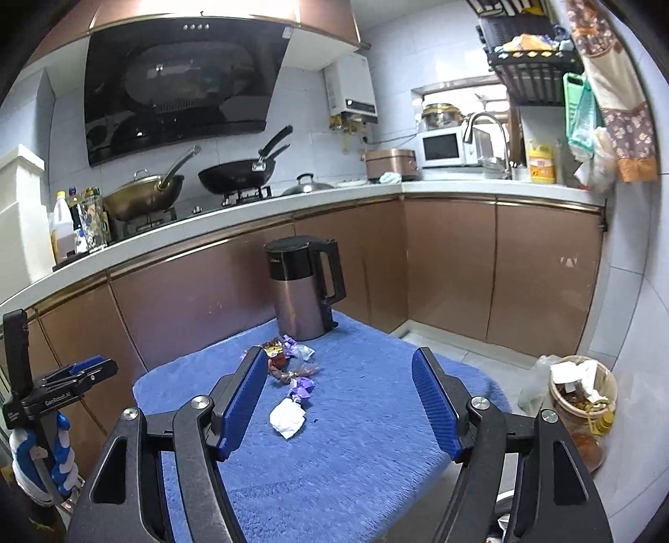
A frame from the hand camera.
From where the picture was taken, the point at column 338, row 272 is about 58.0 cm away.
The distance from the camera to the point at column 281, row 233 is 74.5 cm.
From the camera's viewpoint, the farther of the point at column 277, row 455 and the point at column 519, row 259 is the point at column 519, row 259.
Comparing how far the point at column 431, row 377 and the point at column 318, row 472 are from the camera, the nearer is the point at column 431, row 377.
The point at column 349, row 173 appears at a camera distance of 159.9 cm.
The real-world distance between the point at column 431, row 377 and the point at column 519, row 259 is approximately 98.5 cm.
